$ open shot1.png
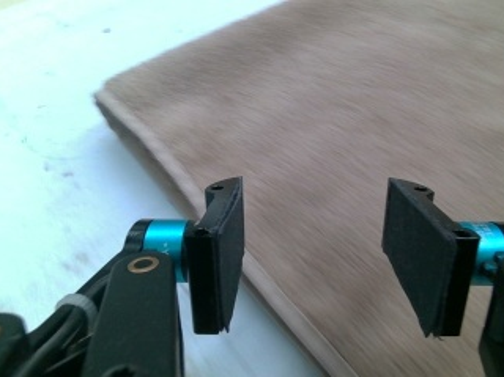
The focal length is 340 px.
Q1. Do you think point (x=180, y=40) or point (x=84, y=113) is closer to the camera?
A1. point (x=84, y=113)

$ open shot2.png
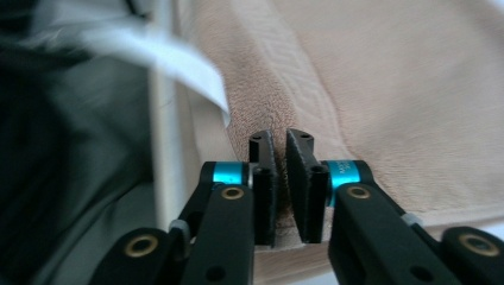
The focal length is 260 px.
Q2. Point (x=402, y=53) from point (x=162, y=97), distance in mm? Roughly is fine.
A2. around 258 mm

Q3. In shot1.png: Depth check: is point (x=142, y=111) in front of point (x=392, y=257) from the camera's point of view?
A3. no

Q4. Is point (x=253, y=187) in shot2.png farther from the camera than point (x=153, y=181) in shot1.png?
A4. no

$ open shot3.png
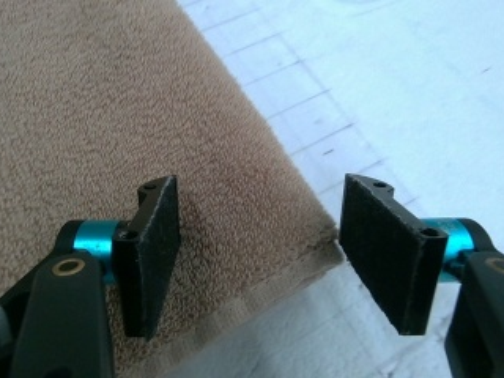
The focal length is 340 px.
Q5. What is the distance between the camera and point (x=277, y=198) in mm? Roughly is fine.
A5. around 110 mm

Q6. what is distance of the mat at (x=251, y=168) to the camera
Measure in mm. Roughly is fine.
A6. around 117 mm

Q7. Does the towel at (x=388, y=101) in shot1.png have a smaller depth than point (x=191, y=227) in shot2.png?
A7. no

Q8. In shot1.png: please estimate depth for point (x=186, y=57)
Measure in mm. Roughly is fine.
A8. around 233 mm

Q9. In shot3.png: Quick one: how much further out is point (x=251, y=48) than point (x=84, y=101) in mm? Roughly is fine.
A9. around 26 mm

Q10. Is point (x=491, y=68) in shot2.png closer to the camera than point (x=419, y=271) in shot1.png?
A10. no

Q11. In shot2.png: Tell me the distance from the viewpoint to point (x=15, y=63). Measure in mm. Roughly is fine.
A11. around 324 mm

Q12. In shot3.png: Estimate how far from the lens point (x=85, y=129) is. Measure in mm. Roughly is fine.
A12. around 126 mm

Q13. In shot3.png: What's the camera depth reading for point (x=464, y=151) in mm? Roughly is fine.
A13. around 145 mm

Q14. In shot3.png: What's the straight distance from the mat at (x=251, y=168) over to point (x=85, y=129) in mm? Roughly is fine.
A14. around 66 mm

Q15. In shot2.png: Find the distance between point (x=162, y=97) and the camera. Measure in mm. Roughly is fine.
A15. around 247 mm

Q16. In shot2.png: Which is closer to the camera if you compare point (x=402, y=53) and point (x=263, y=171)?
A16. point (x=263, y=171)

